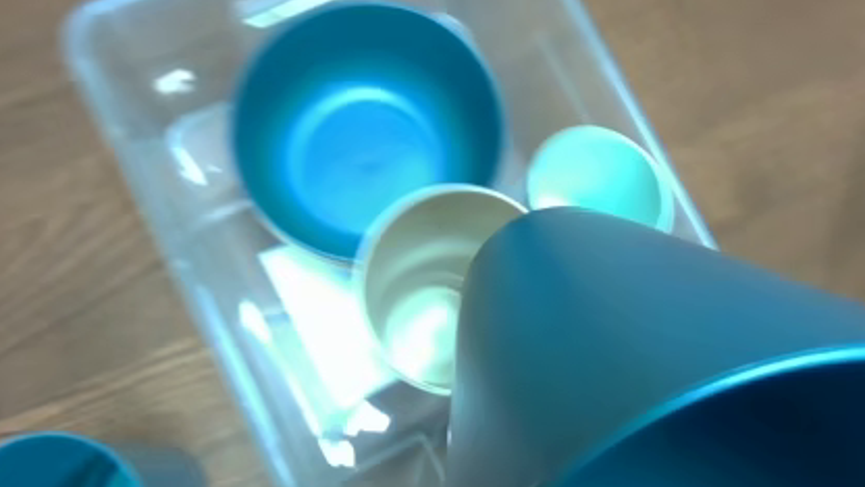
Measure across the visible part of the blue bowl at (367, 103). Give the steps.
Physical span ≈ 16.7 cm
Opposite edges: (244, 182), (476, 55)
Apparent span = √((476 − 244)² + (182 − 55)²) = 264 px
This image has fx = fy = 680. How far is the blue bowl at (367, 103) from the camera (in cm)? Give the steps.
Depth = focal length × physical span / apparent span = 680 × 16.7 / 264 = 43.0 cm
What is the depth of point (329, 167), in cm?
46.8
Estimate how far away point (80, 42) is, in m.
0.358
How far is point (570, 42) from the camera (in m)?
0.414
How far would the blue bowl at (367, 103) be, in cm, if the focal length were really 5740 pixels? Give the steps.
Depth = focal length × physical span / apparent span = 5740 × 16.7 / 264 = 363.1 cm
